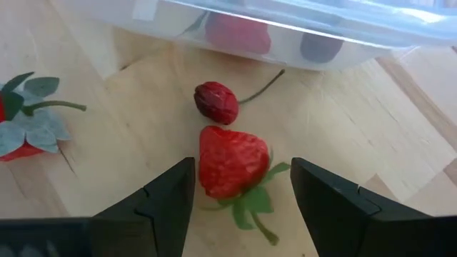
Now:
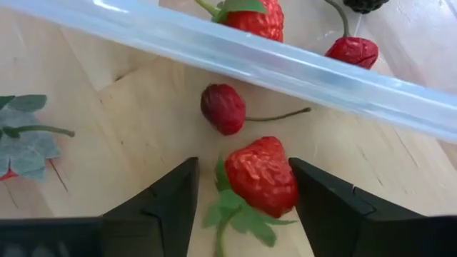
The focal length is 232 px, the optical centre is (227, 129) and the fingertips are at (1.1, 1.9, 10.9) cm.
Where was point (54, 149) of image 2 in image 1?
[63, 132]
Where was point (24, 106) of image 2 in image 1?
[38, 90]
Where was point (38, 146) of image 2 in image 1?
[49, 126]
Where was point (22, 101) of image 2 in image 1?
[36, 85]
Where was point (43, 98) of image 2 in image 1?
[56, 81]
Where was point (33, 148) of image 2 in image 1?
[46, 127]
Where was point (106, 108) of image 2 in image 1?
[112, 94]
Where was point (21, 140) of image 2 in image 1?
[35, 119]
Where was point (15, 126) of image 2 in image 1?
[30, 104]
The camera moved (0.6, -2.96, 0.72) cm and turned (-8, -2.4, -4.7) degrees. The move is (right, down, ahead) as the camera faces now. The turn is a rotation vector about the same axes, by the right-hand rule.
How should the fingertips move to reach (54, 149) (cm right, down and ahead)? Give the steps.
Same point in image 1: (63, 132)
Lens distortion: small
Without the rotation = (63, 132) rotated by (8, 2.4, 4.7) degrees = (77, 87)
Disparity in y = 87 - 149 = -62 px
Pixels from centre = 87 - 129 = -42 px
Depth = (focal length × move down - pixels from centre × move ahead) / disparity = (232 × (-2.96) - (-42) × 0.72) / (-62) = (-686.72 - (-30.24)) / (-62) = -656.48 / (-62) = 10.6 cm
Right of the camera = (x - centre x) × depth / focal length = (54 - 227) × 10.6 / 232 = -7.9 cm
Down from the camera = (y - centre y) × depth / focal length = (149 - 129) × 10.6 / 232 = 0.9 cm
Offset = (right, down, depth) - fingertips = (-7.9, 0.9, 10.6) - (1.1, 1.9, 10.9) = (-9.0, -1.0, -0.3) cm
Would the fingertips close on that exact spot? no
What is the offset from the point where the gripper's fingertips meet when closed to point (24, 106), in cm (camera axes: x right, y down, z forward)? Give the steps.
Same point in image 1: (38, 90)
Lens distortion: small
Without the rotation = (38, 90) rotated by (8, 2.4, 4.7) degrees = (52, 42)
Disparity in y = 42 - 106 = -64 px
Pixels from centre = 42 - 129 = -87 px
Depth = (focal length × move down - pixels from centre × move ahead) / disparity = (232 × (-2.96) - (-87) × 0.72) / (-64) = (-686.72 - (-62.64)) / (-64) = -624.08 / (-64) = 9.8 cm
Right of the camera = (x - centre x) × depth / focal length = (24 - 227) × 9.8 / 232 = -8.6 cm
Down from the camera = (y - centre y) × depth / focal length = (106 - 129) × 9.8 / 232 = -1.0 cm
Offset = (right, down, depth) - fingertips = (-8.6, -1.0, 9.8) - (1.1, 1.9, 10.9) = (-9.7, -2.9, -1.1) cm
Would the fingertips close on that exact spot? no
